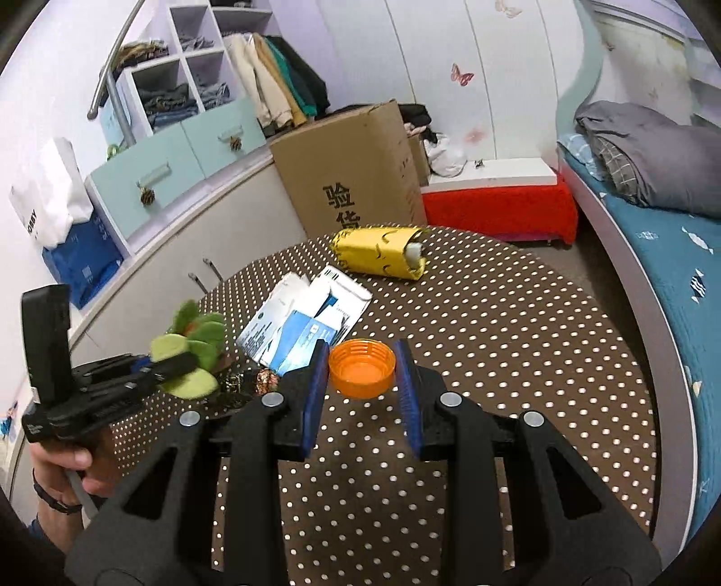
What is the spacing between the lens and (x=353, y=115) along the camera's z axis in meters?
0.79

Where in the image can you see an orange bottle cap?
(362,368)

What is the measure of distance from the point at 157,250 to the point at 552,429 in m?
0.82

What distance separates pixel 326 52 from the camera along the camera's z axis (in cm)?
113.2

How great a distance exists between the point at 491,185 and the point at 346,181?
0.70 metres

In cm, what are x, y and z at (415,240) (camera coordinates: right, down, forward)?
(5.0, -3.6, 25.8)

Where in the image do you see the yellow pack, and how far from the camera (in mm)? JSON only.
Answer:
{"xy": [381, 250], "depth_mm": 258}

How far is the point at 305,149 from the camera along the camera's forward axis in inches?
35.69

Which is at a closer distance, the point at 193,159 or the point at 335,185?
the point at 193,159

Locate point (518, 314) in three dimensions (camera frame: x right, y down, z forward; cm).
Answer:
(12.9, 3.0, 20.1)

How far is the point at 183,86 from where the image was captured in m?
0.68

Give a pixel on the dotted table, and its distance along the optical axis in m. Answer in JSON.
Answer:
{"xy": [496, 361], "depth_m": 0.179}

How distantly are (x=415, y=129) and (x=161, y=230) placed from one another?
1.14 m

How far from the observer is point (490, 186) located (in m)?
1.16

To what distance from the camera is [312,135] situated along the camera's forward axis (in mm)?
862

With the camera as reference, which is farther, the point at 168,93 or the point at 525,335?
the point at 168,93

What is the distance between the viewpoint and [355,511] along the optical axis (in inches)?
4.96

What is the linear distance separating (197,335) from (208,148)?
89.9 centimetres

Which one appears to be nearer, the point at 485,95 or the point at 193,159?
the point at 193,159

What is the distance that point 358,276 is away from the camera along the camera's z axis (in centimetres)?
30.6
